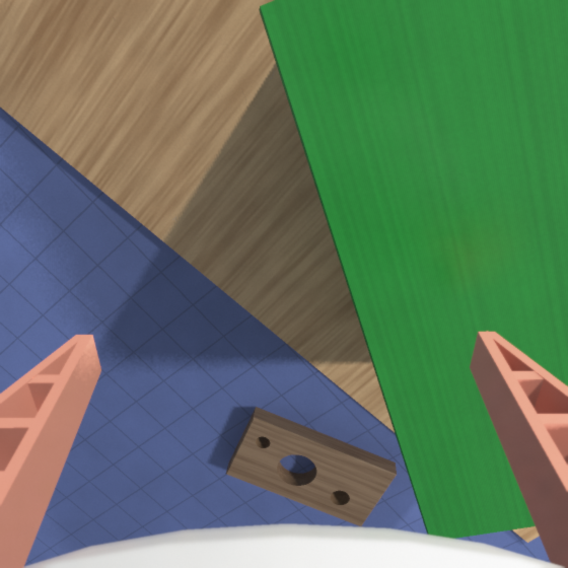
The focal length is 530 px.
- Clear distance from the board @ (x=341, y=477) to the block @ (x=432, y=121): 5.3 centimeters
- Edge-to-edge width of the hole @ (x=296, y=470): 1.9 centimeters
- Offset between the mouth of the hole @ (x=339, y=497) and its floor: 0.7 centimeters
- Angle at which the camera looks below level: 65 degrees
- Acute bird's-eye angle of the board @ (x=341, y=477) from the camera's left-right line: 22 degrees
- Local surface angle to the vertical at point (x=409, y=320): 90 degrees
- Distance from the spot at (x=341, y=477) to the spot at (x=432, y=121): 19.6 centimeters
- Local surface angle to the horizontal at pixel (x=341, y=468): 0 degrees
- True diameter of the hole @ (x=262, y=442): 0.7 centimeters
